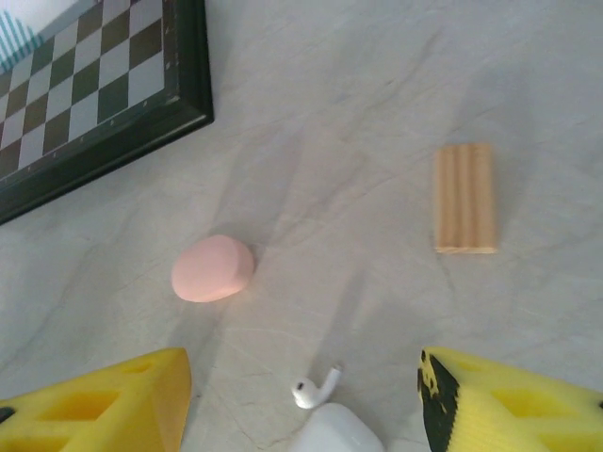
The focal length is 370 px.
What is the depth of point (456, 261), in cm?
20.6
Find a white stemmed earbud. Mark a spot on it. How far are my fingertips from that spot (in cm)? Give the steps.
Where the fingertips would meet: pixel (303, 366), depth ≈ 9.3 cm
White stemmed earbud: pixel (308, 395), depth ≈ 21.0 cm
Forward = object depth - fingertip depth = 21.0 - 9.3 = 11.7 cm
Right of the fingertips ≈ 0.5 cm
Down from the fingertips ≈ 6.1 cm
Straight-line distance = sqrt(forward^2 + right^2 + down^2) = sqrt(11.7^2 + 0.5^2 + 6.1^2) = 13.2 cm
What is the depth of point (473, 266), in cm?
20.2
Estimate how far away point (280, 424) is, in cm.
22.7
